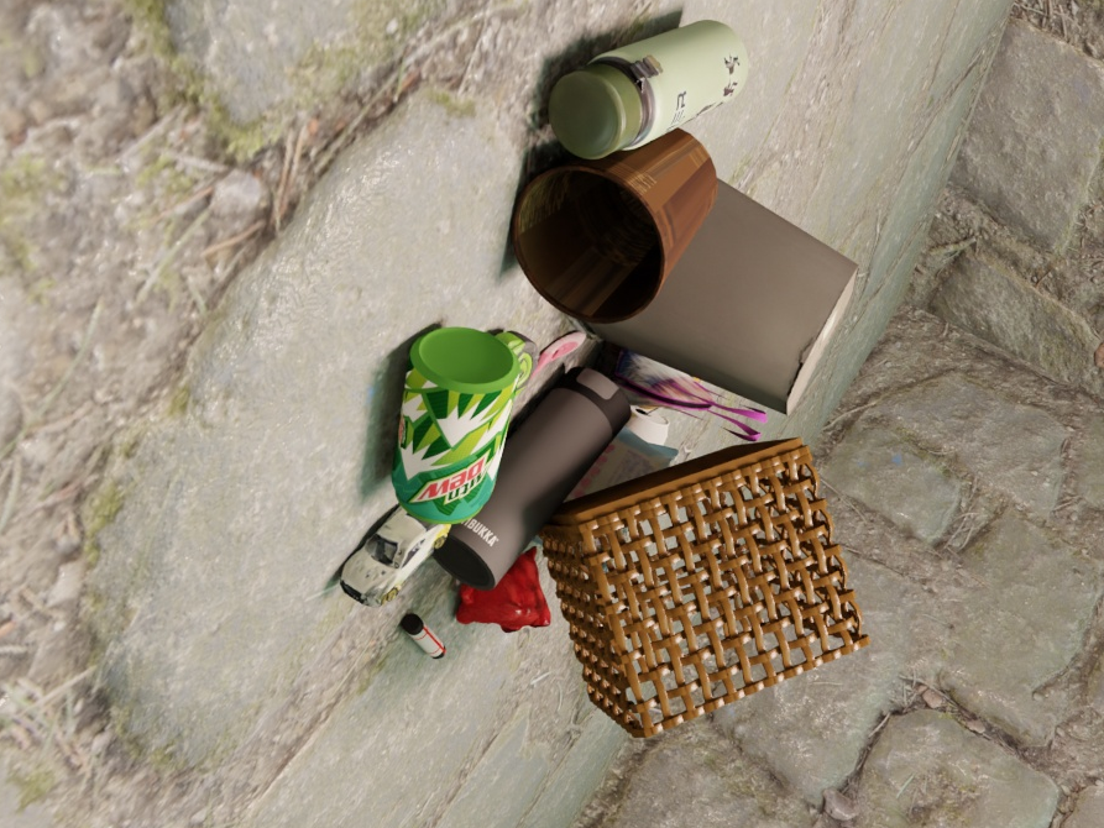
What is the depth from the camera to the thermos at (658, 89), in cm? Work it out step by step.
Edges: (553, 133), (741, 40)
True size across the line of sight ≈ 17.1 cm
Size in the image = √((741 − 553)² + (133 − 40)²) = 210 px
Focal length ≈ 1130 px
Depth = focal length × true size ÷ size in the image = 1130 × 17.1 ÷ 210 = 92.0 cm
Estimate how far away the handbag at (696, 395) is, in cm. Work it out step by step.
Edges: (607, 360), (765, 423)
True size across the line of sight ≈ 18.6 cm
Size in the image = √((765 − 607)² + (423 − 360)²) = 170 px
Depth = focal length × true size ÷ size in the image = 1130 × 18.6 ÷ 170 = 123.6 cm
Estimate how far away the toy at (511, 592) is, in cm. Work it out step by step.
Edges: (455, 612), (551, 612)
True size across the line of sight ≈ 10.5 cm
Size in the image = 551 − 455 = 96 px
Depth = focal length × true size ÷ size in the image = 1130 × 10.5 ÷ 96 = 123.6 cm
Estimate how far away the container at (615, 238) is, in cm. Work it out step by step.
Edges: (511, 246), (719, 183)
True size across the line of sight ≈ 18.3 cm
Size in the image = √((719 − 511)² + (246 − 183)²) = 217 px
Depth = focal length × true size ÷ size in the image = 1130 × 18.3 ÷ 217 = 95.3 cm
